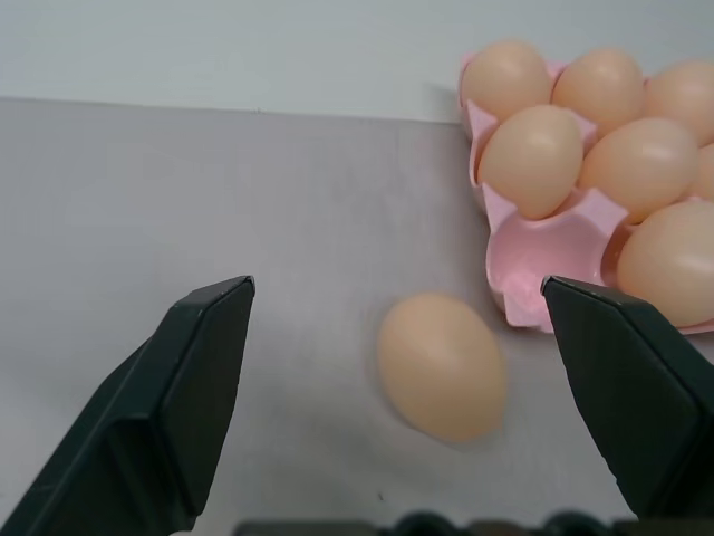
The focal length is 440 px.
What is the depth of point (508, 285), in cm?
17.1
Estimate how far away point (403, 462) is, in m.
0.143
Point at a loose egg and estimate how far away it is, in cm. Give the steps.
Position in the image: (441, 366)
Edges: (442, 294), (442, 440)
Span in pixels = 440 − 294 = 146 px
True span ≈ 4.9 cm
Depth = focal length × true span / span in pixels = 440 × 4.9 / 146 = 14.8 cm
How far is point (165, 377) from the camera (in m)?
0.062
